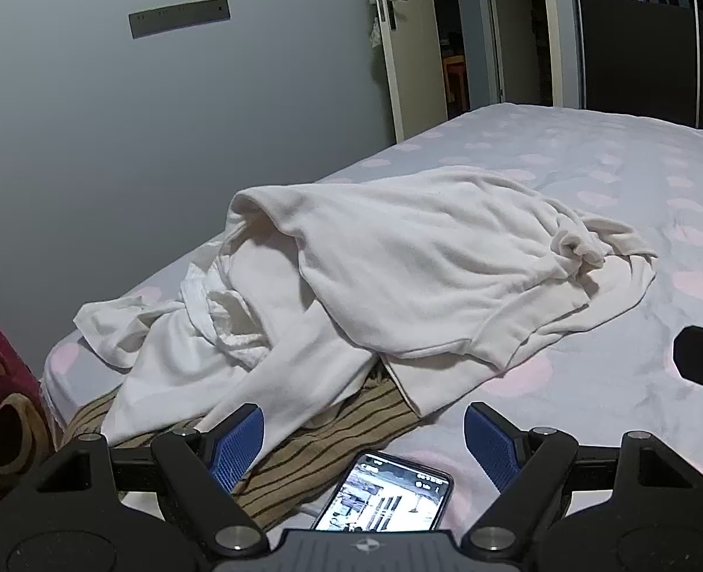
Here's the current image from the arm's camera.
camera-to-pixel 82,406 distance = 0.38 metres
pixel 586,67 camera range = 2.15 metres
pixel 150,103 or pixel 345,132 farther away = pixel 345,132
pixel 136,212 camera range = 1.40 metres
